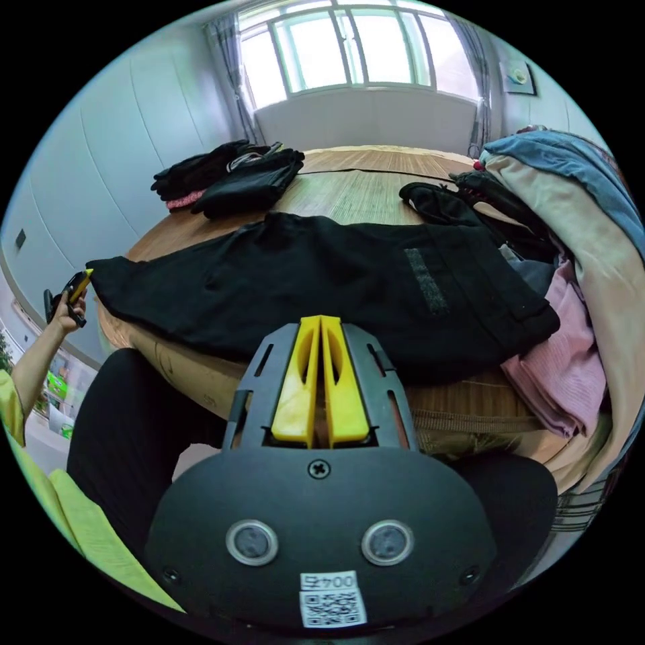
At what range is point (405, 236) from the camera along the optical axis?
0.846ft

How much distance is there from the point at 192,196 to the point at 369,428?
119.0 cm

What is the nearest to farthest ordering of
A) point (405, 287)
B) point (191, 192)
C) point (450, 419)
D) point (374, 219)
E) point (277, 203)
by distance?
point (450, 419) < point (405, 287) < point (374, 219) < point (277, 203) < point (191, 192)

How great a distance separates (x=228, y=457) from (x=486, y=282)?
10.78 inches

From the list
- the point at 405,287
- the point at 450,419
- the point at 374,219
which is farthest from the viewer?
the point at 374,219

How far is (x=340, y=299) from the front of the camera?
0.215m

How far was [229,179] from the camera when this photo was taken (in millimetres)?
502

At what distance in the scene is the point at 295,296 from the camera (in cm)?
23.1

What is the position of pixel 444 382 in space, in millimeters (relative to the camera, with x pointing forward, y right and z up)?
(153, 114, -50)

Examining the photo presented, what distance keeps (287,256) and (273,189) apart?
29.9 centimetres

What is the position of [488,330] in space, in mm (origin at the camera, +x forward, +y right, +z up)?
(143, 161, -1)

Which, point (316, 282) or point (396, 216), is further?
point (396, 216)

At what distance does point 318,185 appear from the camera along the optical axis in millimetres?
513

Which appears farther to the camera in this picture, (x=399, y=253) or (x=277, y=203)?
(x=277, y=203)

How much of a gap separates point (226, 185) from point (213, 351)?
1.997 ft

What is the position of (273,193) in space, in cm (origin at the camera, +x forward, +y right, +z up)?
(41.3, -13.4, 35.8)

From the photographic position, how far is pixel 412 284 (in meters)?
0.206

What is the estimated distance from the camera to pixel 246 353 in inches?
7.98

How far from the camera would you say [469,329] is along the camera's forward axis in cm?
15.3

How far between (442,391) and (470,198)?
47.9 centimetres

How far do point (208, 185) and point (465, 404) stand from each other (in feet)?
3.695

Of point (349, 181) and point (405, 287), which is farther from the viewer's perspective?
point (349, 181)

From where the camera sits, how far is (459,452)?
14.1 cm
